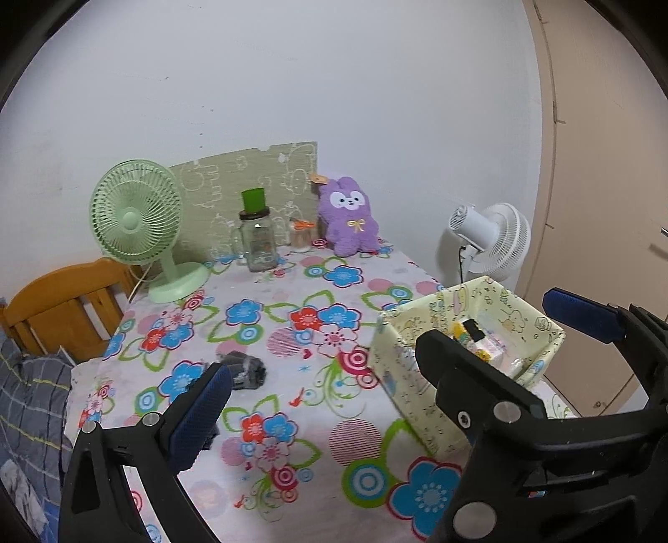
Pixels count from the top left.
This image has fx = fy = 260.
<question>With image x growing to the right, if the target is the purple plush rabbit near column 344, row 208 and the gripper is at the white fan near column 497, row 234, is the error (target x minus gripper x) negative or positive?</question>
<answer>Negative.</answer>
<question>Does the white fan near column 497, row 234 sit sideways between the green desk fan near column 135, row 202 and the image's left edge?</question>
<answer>No.</answer>
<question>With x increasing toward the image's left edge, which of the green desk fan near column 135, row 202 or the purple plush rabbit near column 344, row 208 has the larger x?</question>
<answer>The green desk fan.</answer>
